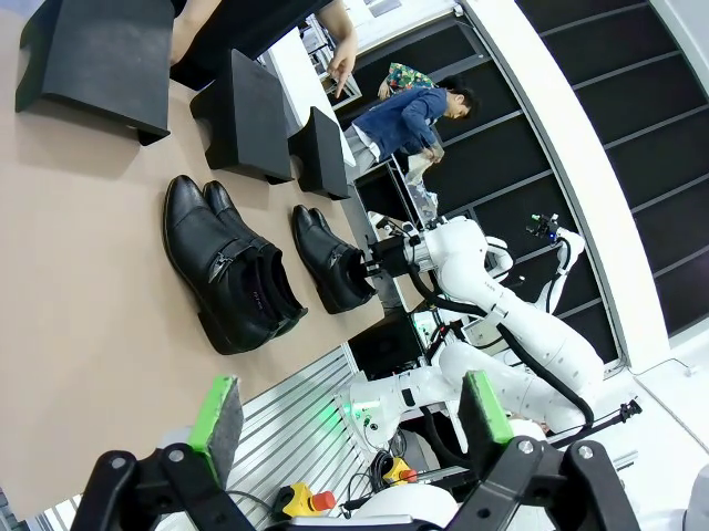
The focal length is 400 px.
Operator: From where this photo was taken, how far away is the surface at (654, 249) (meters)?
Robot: around 3.870 meters
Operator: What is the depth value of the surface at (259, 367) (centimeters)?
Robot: around 59.9 centimeters
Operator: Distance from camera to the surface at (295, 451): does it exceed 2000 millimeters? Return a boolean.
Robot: false
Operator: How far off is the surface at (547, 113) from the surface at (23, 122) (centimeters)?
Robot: around 506.7 centimeters
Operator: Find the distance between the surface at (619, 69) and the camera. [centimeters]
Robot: around 372.1 centimeters
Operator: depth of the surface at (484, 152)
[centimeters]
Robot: around 480.6 centimeters
